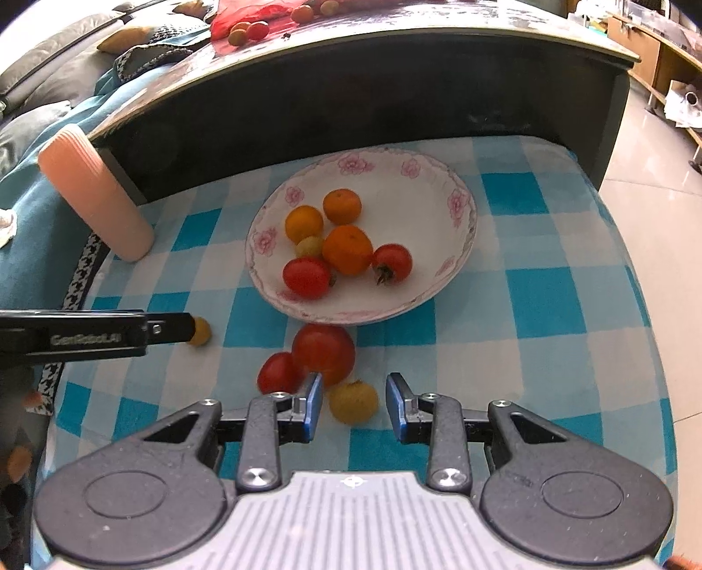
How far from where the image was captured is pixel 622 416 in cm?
15.3

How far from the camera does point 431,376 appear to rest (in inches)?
8.09

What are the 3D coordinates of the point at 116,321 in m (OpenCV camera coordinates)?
(-0.108, 0.007, 0.121)

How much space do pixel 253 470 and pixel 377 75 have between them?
0.31m

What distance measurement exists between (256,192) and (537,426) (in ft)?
1.16

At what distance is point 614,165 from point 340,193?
889mm

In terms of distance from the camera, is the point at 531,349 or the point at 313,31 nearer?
the point at 531,349

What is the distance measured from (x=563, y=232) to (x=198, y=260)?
1.146 ft

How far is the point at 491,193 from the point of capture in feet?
0.88

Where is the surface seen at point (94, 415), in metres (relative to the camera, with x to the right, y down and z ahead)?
(-0.263, 0.113, 0.240)

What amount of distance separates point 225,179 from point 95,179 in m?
0.17

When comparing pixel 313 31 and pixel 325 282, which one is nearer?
pixel 325 282

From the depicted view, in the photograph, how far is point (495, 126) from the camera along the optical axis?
282 millimetres

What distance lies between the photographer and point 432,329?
0.727ft

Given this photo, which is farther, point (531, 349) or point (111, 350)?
point (531, 349)

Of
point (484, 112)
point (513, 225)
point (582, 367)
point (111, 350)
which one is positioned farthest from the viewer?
point (484, 112)

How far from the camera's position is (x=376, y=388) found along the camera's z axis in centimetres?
21.0

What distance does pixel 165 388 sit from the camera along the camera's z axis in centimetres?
24.4

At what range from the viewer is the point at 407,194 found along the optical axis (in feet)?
0.90

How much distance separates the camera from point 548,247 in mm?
228

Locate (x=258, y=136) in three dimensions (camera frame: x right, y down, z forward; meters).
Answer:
(-0.104, -0.187, 0.315)

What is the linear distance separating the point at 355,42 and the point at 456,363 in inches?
10.73

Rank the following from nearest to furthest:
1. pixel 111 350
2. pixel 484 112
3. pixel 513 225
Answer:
1. pixel 111 350
2. pixel 513 225
3. pixel 484 112
